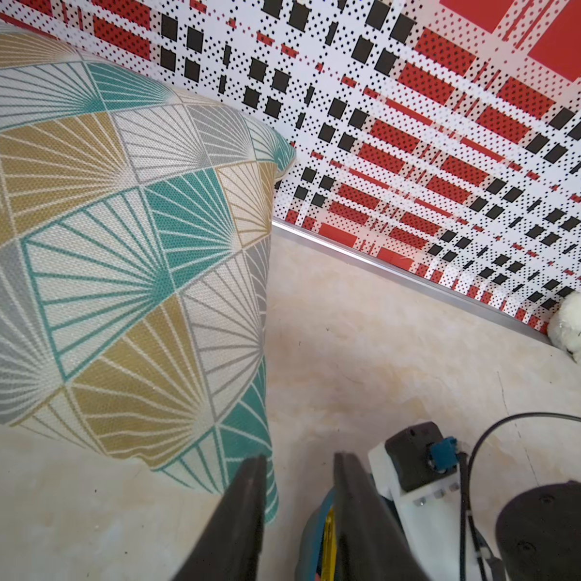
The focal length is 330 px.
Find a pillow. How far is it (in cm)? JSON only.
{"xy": [30, 226], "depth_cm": 17.4}
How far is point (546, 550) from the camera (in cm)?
12.6
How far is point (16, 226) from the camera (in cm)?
17.2
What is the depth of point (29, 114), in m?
0.211
